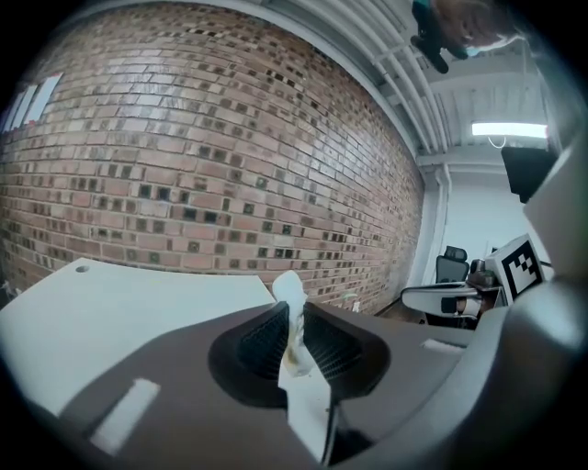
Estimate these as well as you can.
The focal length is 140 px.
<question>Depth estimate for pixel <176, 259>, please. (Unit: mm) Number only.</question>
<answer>429</answer>
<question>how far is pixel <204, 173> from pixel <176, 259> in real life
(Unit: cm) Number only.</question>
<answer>34.0</answer>
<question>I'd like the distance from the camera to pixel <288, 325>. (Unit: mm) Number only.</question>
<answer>102</answer>
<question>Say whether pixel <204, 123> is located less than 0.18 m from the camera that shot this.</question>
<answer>No</answer>
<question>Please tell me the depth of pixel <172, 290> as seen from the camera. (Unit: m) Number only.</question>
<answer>0.330</answer>
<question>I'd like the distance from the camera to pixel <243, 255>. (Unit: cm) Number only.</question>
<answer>56.6</answer>
